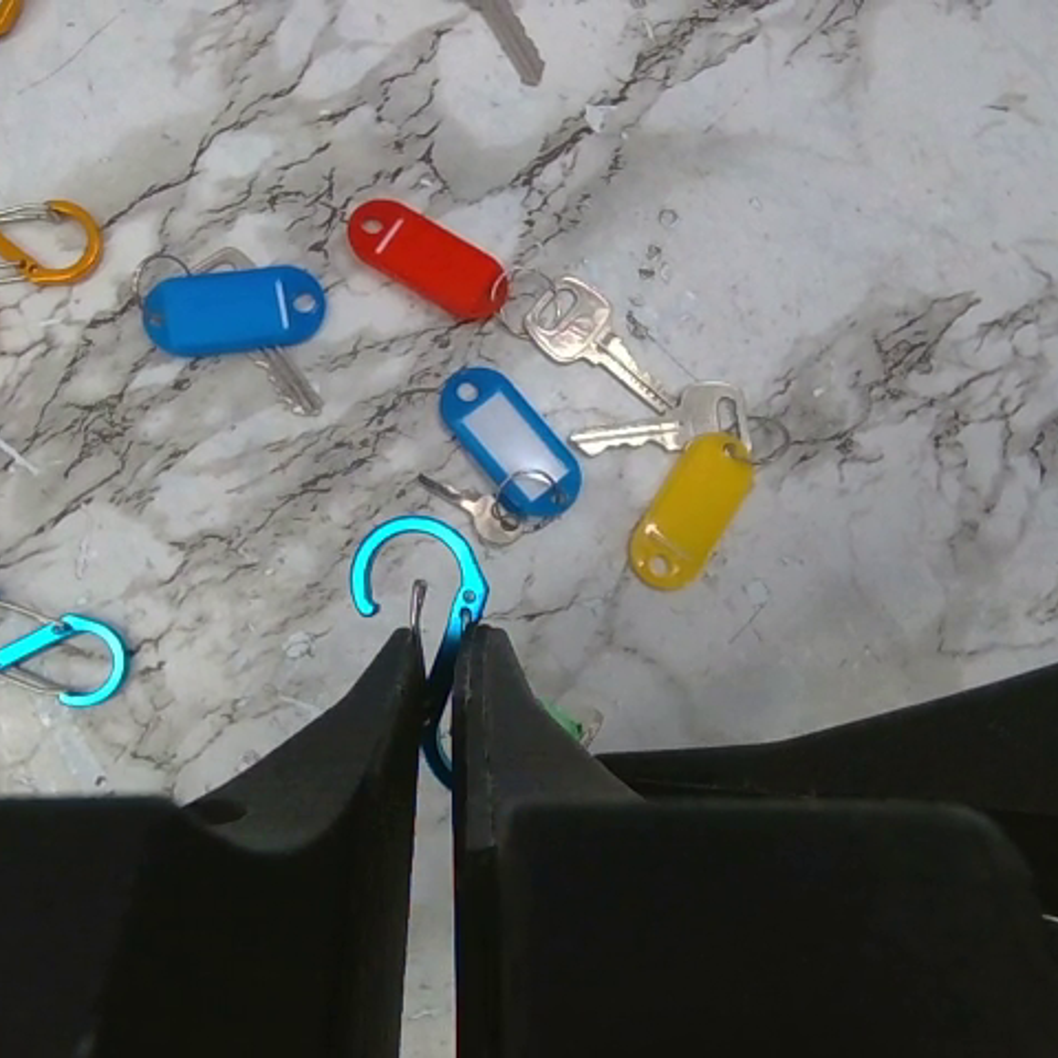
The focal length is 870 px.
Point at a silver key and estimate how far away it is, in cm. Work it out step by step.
Location: (569, 320)
Endpoints: (544, 295), (663, 414)
Apparent size = √((663 − 544)² + (414 − 295)²) = 168 px
Actual size ≈ 4.8 cm
Distance from the camera = focal length × actual size ÷ apparent size = 870 × 4.8 ÷ 168 = 24.9 cm
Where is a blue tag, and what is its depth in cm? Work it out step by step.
Location: (534, 472)
Endpoints: (450, 377), (566, 510)
Apparent size = √((566 − 450)² + (510 − 377)²) = 176 px
Actual size ≈ 4.9 cm
Distance from the camera = focal length × actual size ÷ apparent size = 870 × 4.9 ÷ 176 = 24.2 cm
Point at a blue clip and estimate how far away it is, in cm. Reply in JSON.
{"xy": [60, 629], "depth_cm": 21.9}
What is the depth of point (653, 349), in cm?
25.2
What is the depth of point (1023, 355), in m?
0.27
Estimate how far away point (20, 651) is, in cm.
21.8
